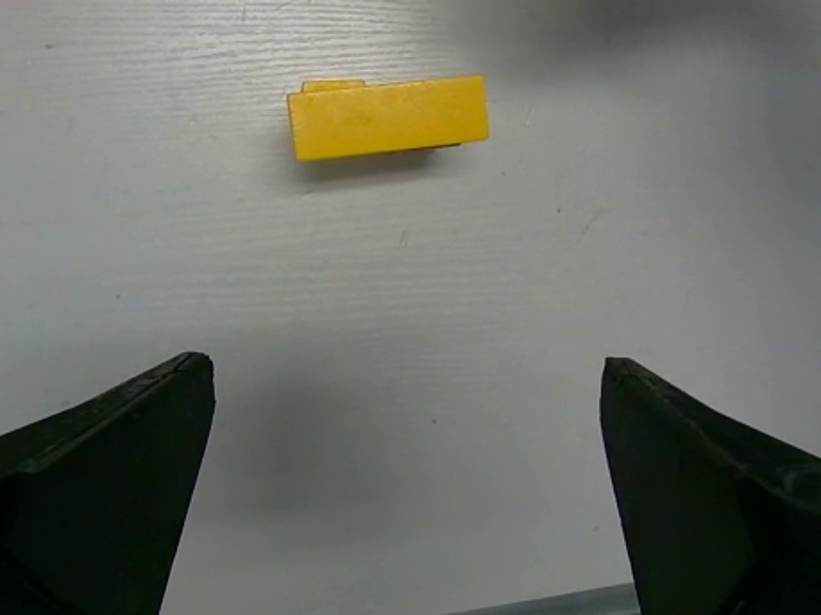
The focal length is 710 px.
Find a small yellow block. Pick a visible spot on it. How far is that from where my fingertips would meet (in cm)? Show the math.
Where the fingertips would meet: pixel (403, 372), depth: about 14.9 cm
Small yellow block: pixel (340, 117), depth: about 26.1 cm
Forward = object depth - fingertip depth = 26.1 - 14.9 = 11.2 cm
Right of the fingertips: about -2.7 cm
Down from the fingertips: about -8.2 cm
Distance = sqrt(forward^2 + right^2 + down^2) = sqrt(11.2^2 + (-2.7)^2 + (-8.2)^2) = 14.1 cm
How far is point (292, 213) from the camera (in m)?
0.325
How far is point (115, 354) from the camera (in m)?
0.320
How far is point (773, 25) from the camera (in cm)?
35.7
